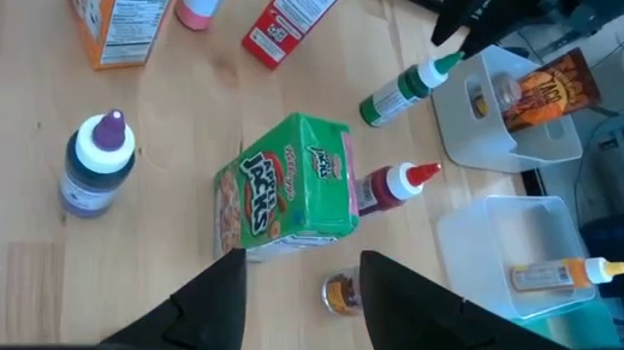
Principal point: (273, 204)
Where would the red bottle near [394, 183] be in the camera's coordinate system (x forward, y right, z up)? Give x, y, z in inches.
(12.1, 3.8, 0.5)
